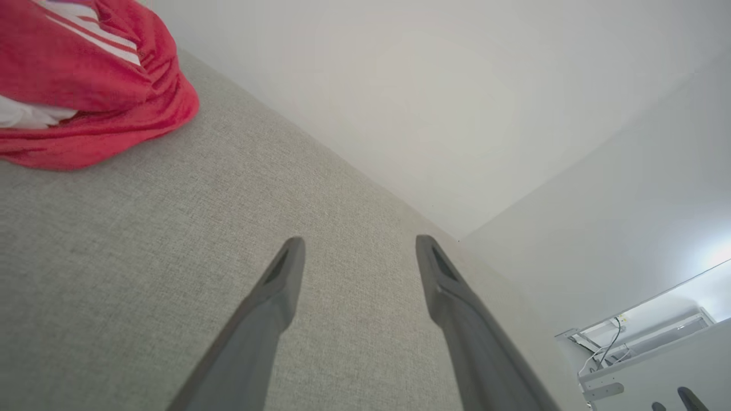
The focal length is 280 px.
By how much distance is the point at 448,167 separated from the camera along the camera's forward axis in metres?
0.68

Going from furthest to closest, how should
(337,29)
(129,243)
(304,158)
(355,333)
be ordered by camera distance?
1. (337,29)
2. (304,158)
3. (355,333)
4. (129,243)

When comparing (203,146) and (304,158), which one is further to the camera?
(304,158)

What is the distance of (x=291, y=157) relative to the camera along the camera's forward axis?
317 mm

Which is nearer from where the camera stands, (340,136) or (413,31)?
(413,31)

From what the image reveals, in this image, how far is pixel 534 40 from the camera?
0.50 meters

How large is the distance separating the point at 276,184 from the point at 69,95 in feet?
0.50

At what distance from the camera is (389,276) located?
280 mm

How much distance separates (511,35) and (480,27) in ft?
0.20

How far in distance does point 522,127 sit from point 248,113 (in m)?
0.56

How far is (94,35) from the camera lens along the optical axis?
0.17 meters

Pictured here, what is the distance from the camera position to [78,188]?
16.3cm

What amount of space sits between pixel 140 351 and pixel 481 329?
169mm

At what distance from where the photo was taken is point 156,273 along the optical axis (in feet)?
0.53

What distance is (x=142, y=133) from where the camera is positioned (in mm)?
199

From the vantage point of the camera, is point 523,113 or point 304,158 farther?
point 523,113

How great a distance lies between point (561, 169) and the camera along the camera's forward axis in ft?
2.25

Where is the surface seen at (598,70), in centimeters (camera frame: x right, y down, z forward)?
(46.0, -25.1, 53.5)

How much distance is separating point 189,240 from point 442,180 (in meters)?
0.60

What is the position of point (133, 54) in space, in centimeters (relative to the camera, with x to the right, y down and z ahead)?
(-16.0, -9.8, 18.5)

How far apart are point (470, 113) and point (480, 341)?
600 mm

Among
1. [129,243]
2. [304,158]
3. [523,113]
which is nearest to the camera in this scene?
[129,243]

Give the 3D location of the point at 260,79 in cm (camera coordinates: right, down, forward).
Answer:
(-20.0, -22.5, 53.0)
